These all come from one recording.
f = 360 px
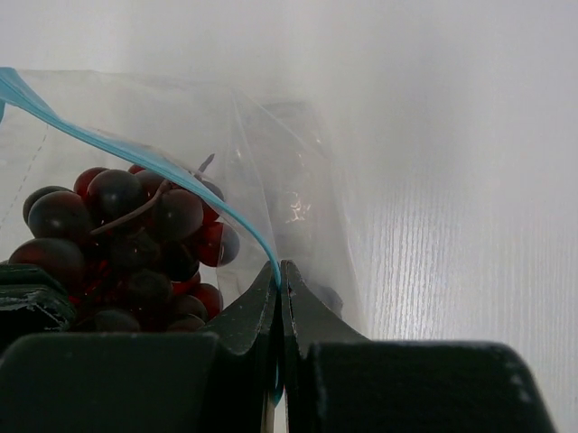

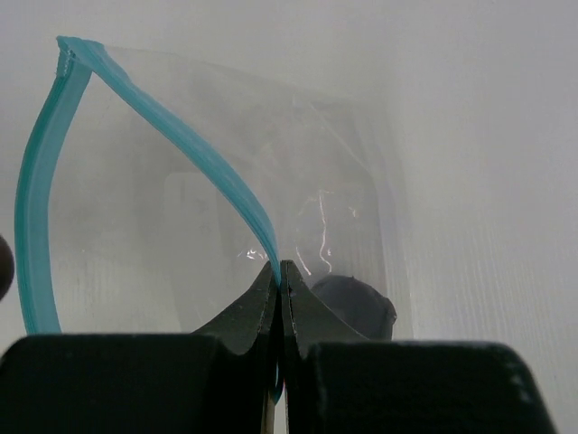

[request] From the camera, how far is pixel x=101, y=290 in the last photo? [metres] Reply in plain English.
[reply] Somewhere near 0.241 m.
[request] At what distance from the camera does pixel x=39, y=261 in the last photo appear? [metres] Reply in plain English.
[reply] Its depth is about 0.242 m.
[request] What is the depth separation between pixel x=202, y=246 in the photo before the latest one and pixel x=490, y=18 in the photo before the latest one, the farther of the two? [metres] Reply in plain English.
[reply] Something like 0.076 m.
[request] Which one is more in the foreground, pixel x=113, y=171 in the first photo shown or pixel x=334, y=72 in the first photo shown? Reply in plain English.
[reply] Pixel x=113, y=171 in the first photo shown, it seems.
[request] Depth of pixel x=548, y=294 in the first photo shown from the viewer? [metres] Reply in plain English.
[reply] 0.221 m.
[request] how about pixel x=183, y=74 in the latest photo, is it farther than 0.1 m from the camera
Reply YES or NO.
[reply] YES
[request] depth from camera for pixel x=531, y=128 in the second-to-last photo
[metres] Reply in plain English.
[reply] 0.222 m.
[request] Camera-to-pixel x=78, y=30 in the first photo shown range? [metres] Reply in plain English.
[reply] Estimated at 0.253 m.
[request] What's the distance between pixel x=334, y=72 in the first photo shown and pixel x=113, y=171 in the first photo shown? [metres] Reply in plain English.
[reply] Close to 0.161 m.
